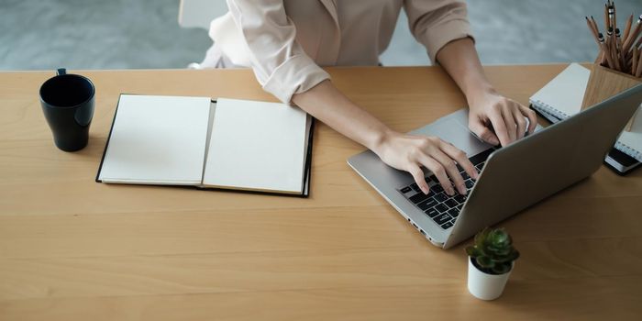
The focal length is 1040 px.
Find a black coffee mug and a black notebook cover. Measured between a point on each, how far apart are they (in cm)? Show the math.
Black coffee mug: pixel (68, 109), depth ≈ 140.0 cm
Black notebook cover: pixel (306, 165), depth ≈ 145.6 cm
Offset across the image ≈ 32.9 cm
Depth offset = 145.6 − 140.0 = 5.6 cm
Straight-line distance = √(offset across the image² + depth offset²) = √(32.9² + 5.6²) = 33.4 cm
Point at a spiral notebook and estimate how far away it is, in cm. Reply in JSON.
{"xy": [570, 105], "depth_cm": 157.1}
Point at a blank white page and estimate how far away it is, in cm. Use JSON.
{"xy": [157, 140], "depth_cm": 146.8}
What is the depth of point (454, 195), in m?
1.410
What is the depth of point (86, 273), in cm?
128.9
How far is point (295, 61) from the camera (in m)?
1.548
